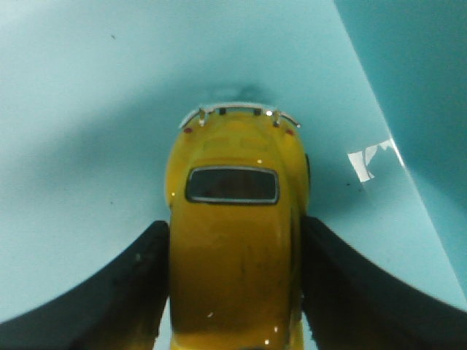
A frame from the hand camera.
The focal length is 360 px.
Is the car near (237, 175) at a distance of less than 7.4 cm from the tips of the gripper fingers? Reply YES or NO.
YES
